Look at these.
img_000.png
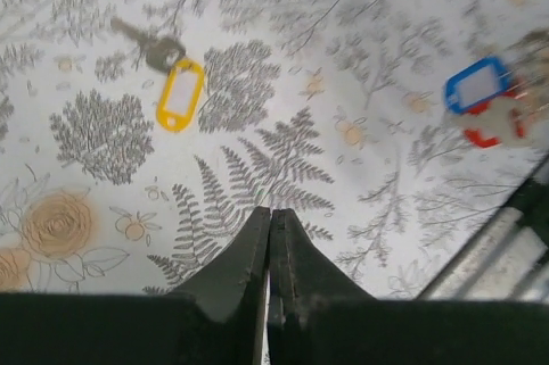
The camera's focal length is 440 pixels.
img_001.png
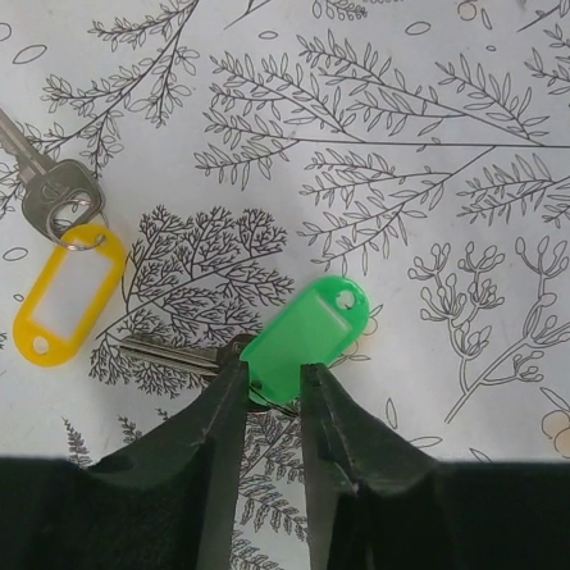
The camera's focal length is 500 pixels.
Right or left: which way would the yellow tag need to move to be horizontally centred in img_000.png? right
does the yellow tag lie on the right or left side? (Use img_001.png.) left
